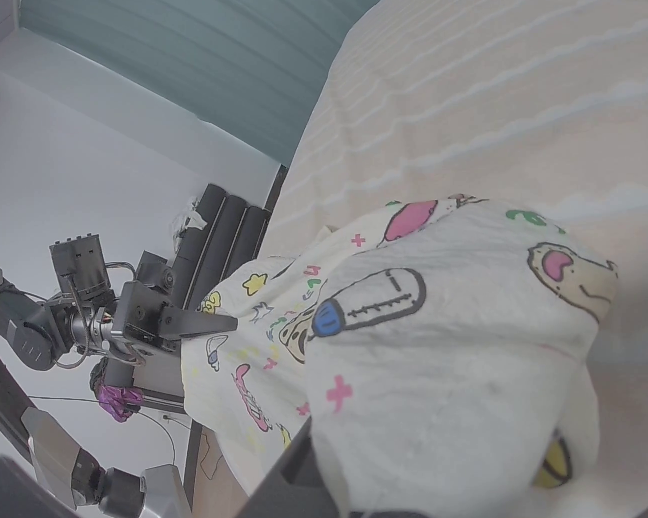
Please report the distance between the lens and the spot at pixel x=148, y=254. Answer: 1.54 metres
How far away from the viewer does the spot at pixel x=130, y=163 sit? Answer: 1.53 metres
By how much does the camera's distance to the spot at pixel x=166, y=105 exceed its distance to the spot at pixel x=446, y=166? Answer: 1.44 metres
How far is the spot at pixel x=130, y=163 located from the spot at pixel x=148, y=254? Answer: 0.66 metres
